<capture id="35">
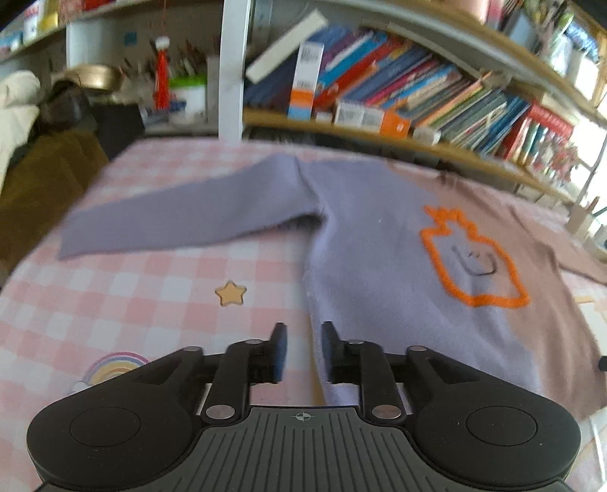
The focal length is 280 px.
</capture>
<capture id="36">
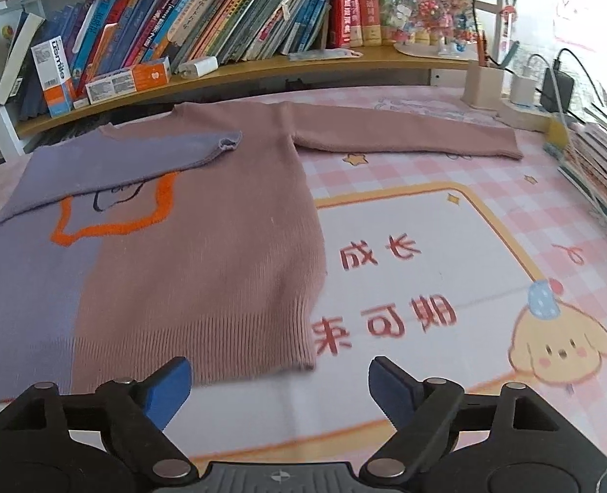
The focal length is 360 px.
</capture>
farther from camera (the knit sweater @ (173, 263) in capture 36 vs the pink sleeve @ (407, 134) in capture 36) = pink sleeve
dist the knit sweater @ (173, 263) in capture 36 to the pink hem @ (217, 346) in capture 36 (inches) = 3.2
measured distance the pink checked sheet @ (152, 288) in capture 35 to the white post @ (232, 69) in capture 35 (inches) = 14.3
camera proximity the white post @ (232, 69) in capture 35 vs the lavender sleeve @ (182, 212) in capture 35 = lavender sleeve
